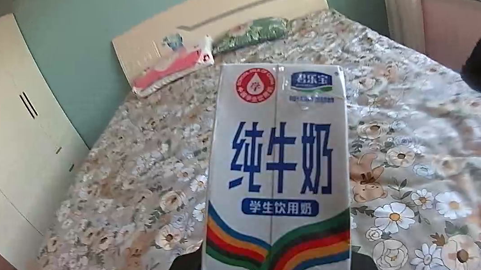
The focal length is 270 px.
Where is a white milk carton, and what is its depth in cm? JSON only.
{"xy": [276, 217], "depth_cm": 8.7}
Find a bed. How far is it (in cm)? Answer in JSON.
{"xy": [430, 172], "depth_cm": 54.2}
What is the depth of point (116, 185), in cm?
96.6
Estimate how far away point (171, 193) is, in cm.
77.9
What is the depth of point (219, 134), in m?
0.09
